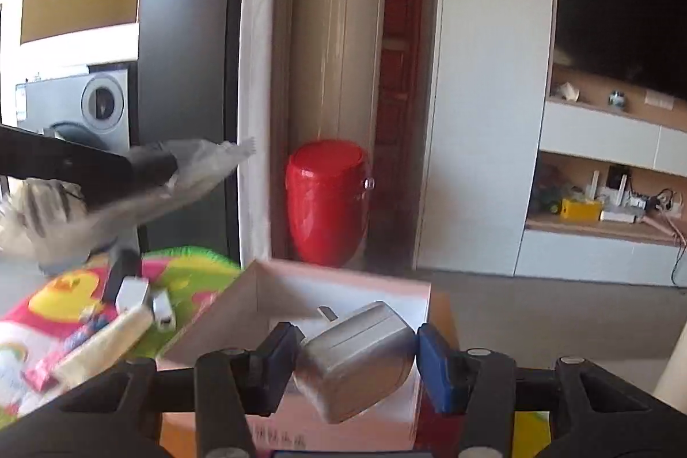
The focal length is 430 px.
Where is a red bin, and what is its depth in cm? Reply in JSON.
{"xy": [329, 199], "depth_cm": 120.6}
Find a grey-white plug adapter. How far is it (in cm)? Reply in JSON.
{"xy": [357, 369], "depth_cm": 11.6}
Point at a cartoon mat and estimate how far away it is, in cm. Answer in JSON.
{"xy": [3, 360], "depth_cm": 32.3}
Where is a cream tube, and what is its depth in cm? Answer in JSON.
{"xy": [104, 346], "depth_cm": 36.2}
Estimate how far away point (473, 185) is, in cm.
163.3
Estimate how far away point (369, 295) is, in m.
0.445
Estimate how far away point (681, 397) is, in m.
0.364
